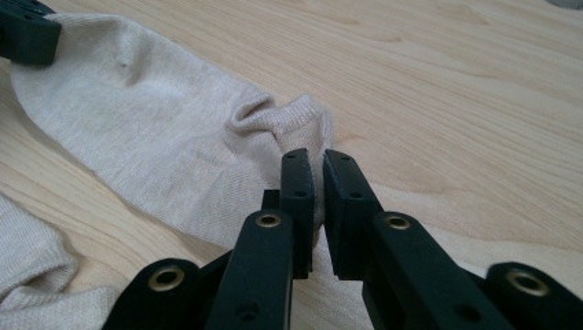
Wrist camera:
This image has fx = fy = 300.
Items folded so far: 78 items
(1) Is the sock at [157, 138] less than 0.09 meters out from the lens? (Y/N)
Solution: N
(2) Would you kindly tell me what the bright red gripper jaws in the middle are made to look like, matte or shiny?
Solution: The jaws are actually black, not red.
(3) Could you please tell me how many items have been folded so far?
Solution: 78 items
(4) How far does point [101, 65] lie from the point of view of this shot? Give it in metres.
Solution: Its depth is about 0.16 meters.
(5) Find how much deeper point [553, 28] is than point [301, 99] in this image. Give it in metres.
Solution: Close to 0.11 meters.
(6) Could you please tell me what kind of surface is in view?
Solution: It is a light surface with a wood-grain pattern.
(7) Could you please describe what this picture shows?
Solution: A black robotic gripper is pinching one end of a pale, light-coloured sock, while another black gripper holds its other end and more pale fabric lies at the lower left.
